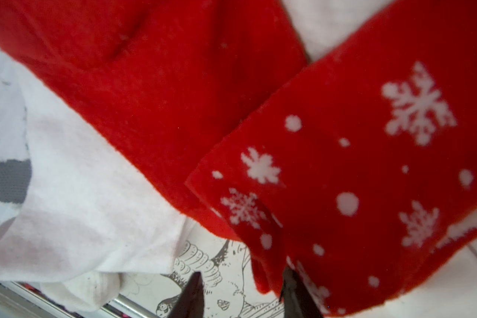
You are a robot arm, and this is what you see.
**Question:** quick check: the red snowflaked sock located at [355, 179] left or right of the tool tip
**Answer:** From what I can see, right.

